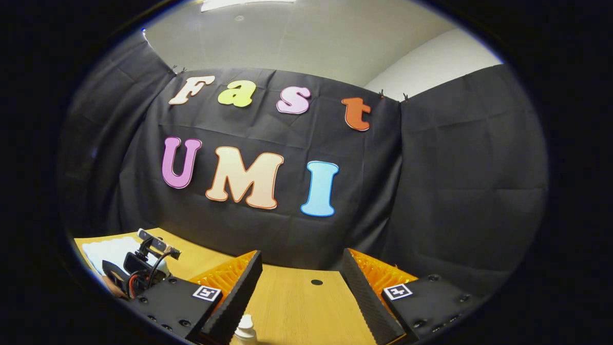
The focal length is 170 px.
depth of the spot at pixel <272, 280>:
23 in.
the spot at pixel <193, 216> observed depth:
27 in.
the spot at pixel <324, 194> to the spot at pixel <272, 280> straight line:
21 in.
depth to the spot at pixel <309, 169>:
33 in.
